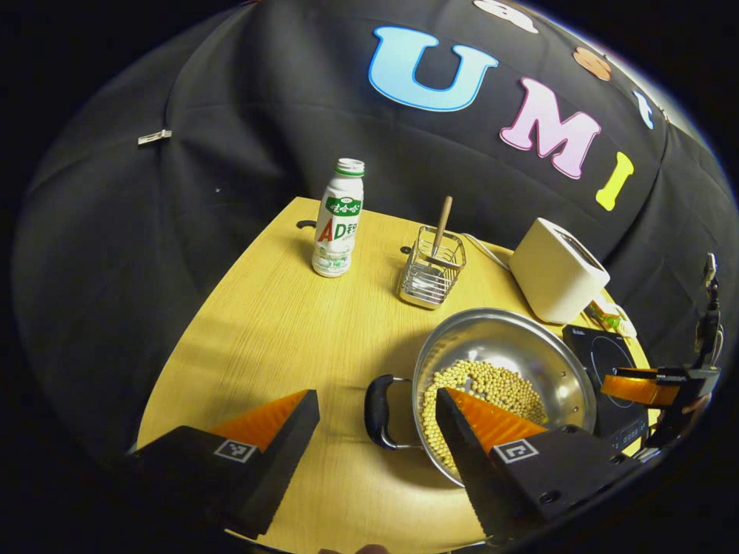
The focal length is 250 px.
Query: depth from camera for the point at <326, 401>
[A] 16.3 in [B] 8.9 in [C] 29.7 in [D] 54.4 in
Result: B
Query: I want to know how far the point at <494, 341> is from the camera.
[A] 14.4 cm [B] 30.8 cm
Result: B
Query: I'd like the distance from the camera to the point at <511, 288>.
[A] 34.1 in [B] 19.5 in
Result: B
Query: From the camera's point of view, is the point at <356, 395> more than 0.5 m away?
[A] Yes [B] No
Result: B
